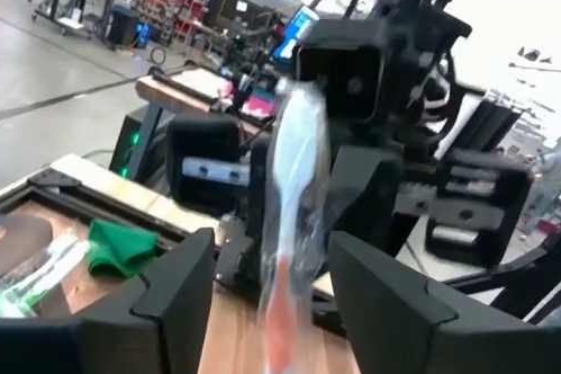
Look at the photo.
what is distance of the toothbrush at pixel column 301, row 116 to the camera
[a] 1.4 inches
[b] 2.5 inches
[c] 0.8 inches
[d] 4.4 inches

d

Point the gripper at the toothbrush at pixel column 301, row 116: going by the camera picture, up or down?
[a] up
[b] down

a

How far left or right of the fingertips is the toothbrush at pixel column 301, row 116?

0.3 inches right.

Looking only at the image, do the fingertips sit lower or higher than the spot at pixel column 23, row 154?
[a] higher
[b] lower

b

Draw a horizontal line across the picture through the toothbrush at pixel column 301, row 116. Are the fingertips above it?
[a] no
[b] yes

a

